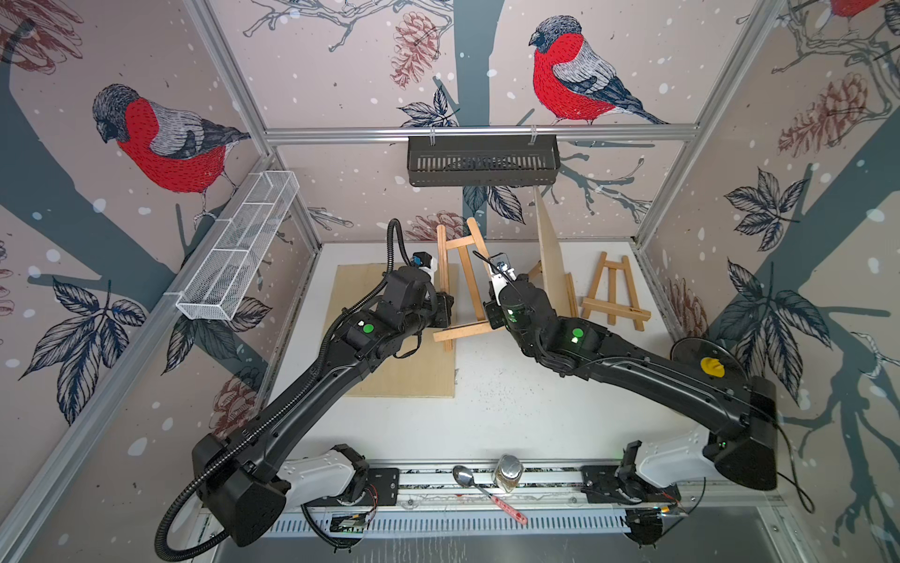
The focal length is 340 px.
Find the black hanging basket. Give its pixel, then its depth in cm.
(438, 161), 107.8 cm
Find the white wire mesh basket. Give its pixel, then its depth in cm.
(213, 293), 70.6 cm
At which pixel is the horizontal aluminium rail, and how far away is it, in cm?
(533, 136), 91.7 cm
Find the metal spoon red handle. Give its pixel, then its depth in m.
(463, 476), 0.757 m
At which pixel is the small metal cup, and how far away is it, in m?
(508, 472), 0.670 m
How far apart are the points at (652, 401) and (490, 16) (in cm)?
84.1
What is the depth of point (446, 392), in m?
0.88
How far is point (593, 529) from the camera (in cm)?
70.4
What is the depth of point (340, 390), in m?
0.47
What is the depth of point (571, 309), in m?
0.98
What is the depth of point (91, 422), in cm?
49.1
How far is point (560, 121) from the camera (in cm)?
94.8
